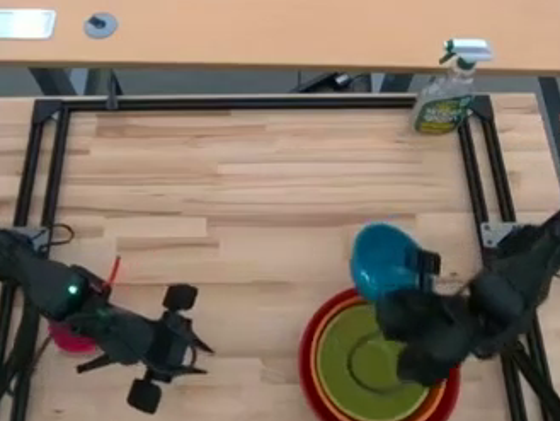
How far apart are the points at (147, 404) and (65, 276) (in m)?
0.210
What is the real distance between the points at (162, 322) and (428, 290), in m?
0.377
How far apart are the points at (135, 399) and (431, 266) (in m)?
0.458
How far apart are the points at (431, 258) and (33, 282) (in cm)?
54.5
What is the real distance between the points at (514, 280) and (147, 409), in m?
0.503
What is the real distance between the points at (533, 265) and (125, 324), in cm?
48.8
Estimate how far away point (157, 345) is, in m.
0.734
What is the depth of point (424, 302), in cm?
72.5
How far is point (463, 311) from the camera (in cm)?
63.9
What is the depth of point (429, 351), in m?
0.617
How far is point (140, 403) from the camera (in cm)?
74.5
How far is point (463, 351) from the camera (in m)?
0.636
